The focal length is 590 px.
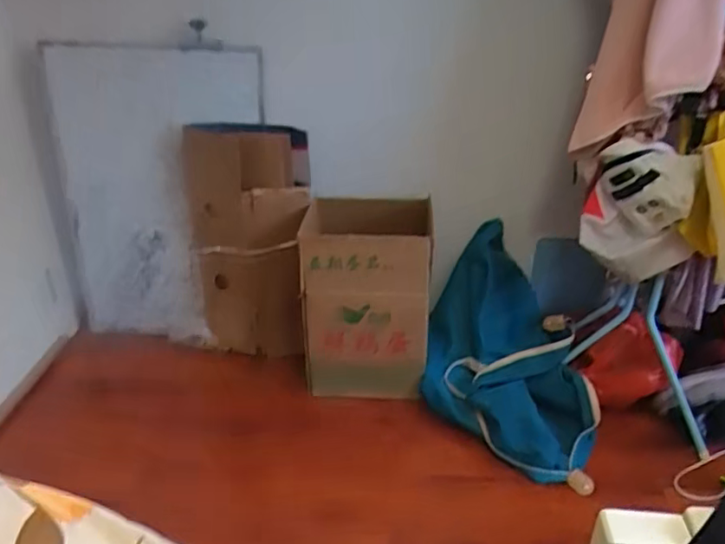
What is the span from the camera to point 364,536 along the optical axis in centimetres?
134.9

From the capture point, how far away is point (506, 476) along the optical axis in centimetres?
135.2

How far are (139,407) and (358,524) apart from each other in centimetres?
67.9

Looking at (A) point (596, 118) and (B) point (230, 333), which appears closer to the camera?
(A) point (596, 118)

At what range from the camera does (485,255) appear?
1550 mm

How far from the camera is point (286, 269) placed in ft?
5.07

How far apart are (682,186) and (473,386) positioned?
652 millimetres

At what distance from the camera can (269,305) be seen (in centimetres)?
166.1

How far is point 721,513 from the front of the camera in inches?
26.98

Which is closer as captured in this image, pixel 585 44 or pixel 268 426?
pixel 585 44

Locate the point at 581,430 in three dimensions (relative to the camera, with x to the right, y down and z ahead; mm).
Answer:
(519, 377, 1403)

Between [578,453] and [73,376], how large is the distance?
1.45 m

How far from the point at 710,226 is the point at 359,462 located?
0.94 metres

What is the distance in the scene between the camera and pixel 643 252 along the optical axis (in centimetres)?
135.1

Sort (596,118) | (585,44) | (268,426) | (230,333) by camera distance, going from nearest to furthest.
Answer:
(585,44), (596,118), (268,426), (230,333)

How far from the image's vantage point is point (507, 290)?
1.55 meters

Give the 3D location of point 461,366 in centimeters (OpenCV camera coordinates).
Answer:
(25.4, 24.4, 152.5)

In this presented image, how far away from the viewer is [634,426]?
4.799 ft

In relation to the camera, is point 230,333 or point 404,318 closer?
point 404,318

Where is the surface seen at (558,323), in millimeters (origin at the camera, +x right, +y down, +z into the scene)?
(515, 136, 1559)

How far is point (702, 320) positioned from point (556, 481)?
600 mm

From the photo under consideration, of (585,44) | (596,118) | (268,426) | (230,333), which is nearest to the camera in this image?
(585,44)

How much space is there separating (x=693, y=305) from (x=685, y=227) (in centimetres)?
32.4
